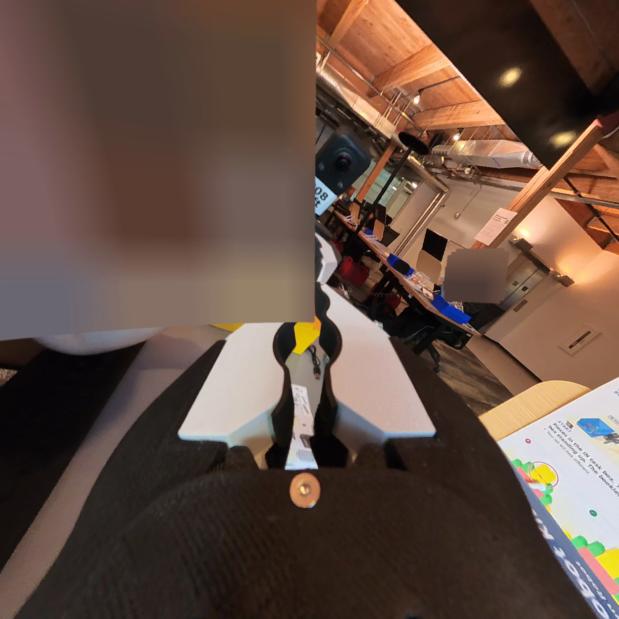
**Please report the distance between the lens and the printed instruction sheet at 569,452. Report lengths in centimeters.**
Around 34 centimeters.

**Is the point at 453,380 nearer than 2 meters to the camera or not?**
No

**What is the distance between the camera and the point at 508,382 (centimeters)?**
About 461 centimeters from the camera.

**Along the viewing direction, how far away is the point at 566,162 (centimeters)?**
Close to 275 centimeters.

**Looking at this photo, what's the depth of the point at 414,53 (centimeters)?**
About 435 centimeters.

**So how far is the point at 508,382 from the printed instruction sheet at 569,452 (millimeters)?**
Close to 5440 millimeters.

